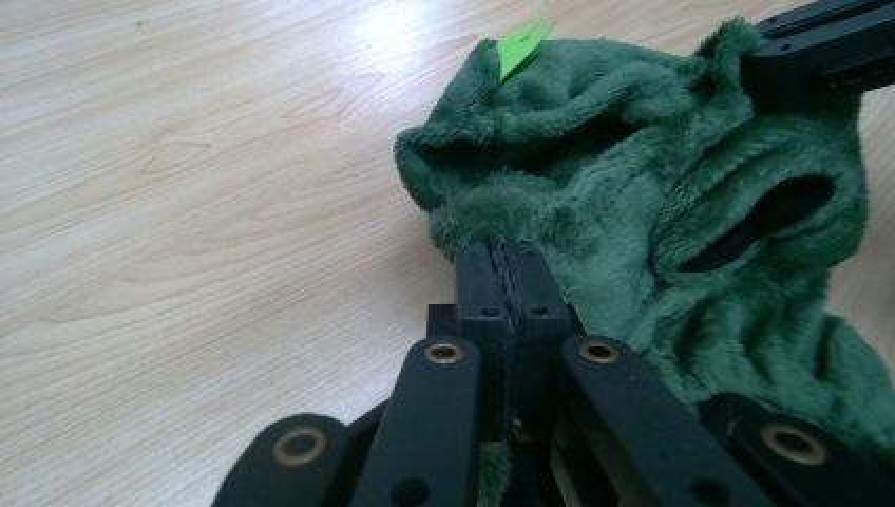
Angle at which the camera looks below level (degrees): 59
